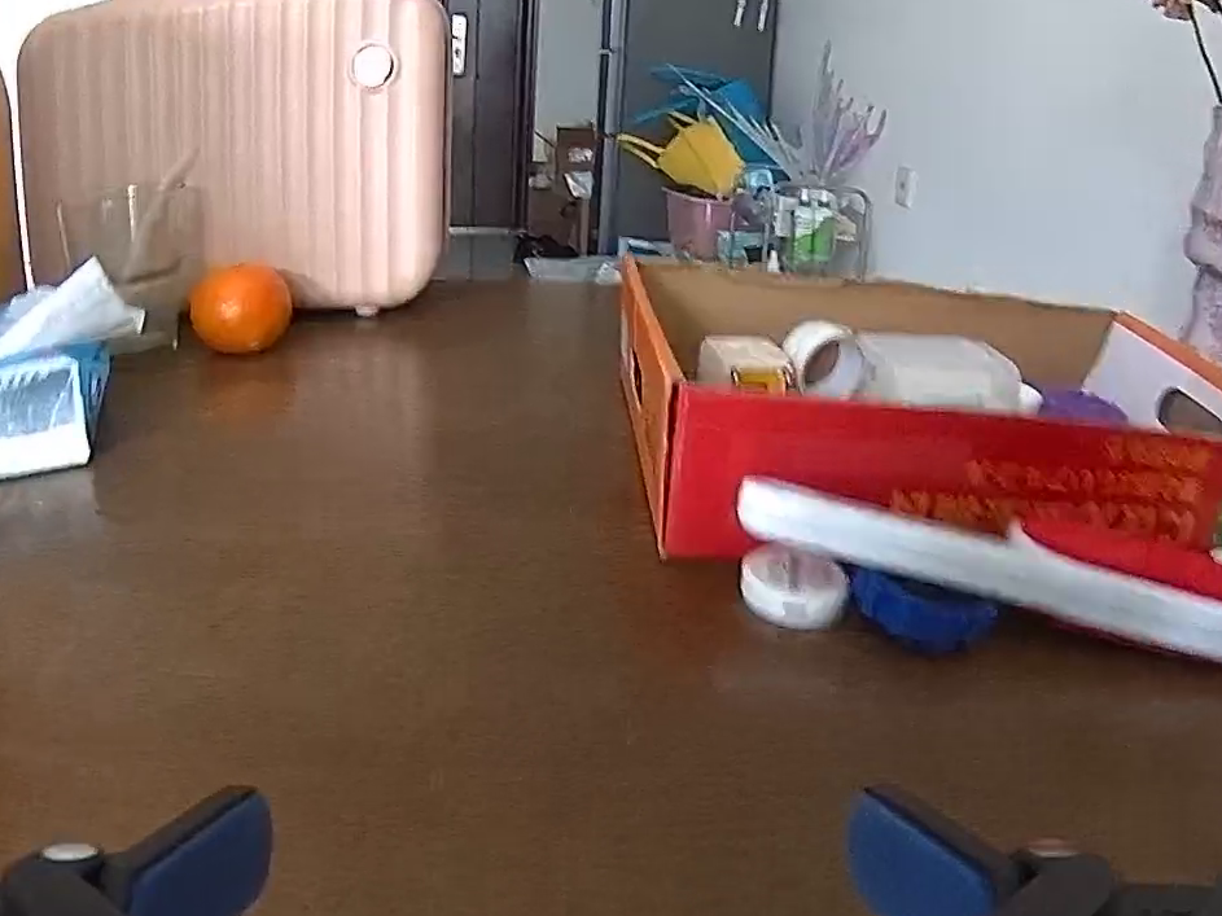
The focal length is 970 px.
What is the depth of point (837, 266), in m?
2.135
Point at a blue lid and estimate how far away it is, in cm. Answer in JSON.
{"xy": [922, 609], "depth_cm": 31.1}
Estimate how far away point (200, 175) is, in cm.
57.1
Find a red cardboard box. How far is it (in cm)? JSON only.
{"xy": [960, 470], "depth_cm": 35.4}
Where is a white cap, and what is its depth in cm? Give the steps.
Location: (792, 590)
Opposite edges: (740, 573), (845, 606)
Apparent size = sqrt((845 - 740)^2 + (606 - 573)^2) = 110 px
True size: about 3.9 cm
Distance from the camera = focal length * true size / apparent size = 970 * 3.9 / 110 = 34.4 cm
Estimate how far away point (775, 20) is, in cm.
274.0
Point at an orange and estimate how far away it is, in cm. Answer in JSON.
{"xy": [241, 309], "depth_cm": 54.5}
